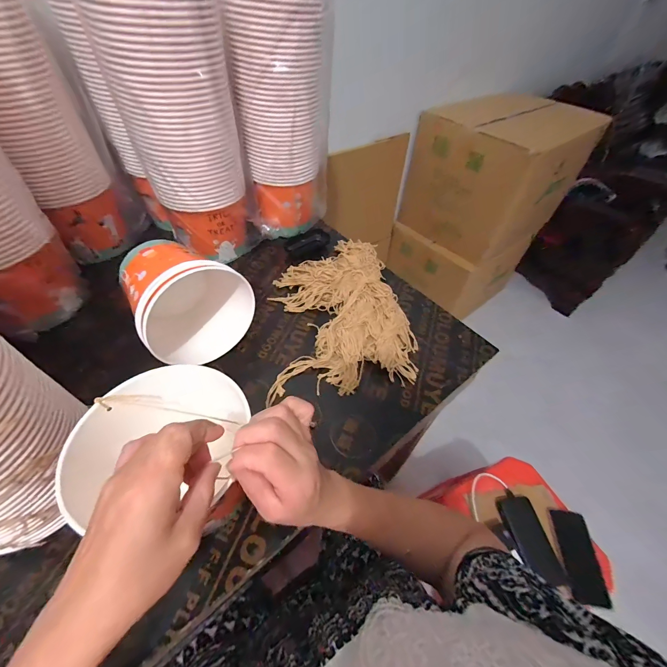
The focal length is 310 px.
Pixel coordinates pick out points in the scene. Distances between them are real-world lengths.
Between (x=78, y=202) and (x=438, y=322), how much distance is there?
705mm

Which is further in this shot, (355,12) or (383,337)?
(355,12)

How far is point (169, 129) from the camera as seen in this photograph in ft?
1.507

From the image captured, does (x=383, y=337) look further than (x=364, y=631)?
Yes

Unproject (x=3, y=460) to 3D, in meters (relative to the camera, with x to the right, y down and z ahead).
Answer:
(-0.283, 0.109, 0.263)

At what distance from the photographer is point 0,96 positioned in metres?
0.421

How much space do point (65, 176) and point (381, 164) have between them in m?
1.235

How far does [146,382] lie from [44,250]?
35.9 cm

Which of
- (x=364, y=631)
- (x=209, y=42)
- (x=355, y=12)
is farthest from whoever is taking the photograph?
(x=355, y=12)

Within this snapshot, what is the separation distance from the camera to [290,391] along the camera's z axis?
47.8 cm

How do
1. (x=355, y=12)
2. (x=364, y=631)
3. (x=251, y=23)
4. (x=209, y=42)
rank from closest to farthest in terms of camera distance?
(x=364, y=631) → (x=209, y=42) → (x=251, y=23) → (x=355, y=12)

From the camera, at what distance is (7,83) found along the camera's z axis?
0.423 metres

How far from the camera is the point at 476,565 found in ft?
0.995

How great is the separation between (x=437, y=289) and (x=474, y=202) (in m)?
0.439

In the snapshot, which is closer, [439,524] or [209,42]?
[439,524]

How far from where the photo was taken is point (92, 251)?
0.624m

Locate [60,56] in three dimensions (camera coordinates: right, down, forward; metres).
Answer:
(-0.427, -0.434, 0.480)

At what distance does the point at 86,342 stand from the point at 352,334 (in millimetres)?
492

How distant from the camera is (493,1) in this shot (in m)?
1.031

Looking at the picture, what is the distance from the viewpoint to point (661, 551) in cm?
117.9

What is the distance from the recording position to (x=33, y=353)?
52.1 centimetres

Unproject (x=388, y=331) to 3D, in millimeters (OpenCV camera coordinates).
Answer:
(93, -3, 517)

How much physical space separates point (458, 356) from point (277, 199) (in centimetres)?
49.1
